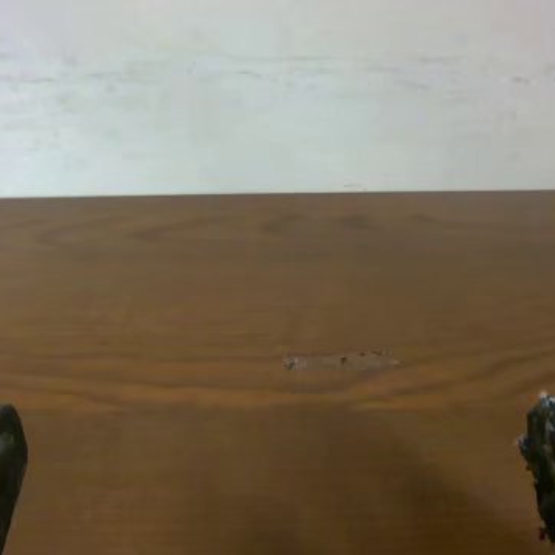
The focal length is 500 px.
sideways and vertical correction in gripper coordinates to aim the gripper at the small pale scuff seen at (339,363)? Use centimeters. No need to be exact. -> Move the gripper 5 cm to the right and 13 cm down.
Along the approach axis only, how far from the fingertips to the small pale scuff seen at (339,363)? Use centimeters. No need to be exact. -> Around 22 cm forward.
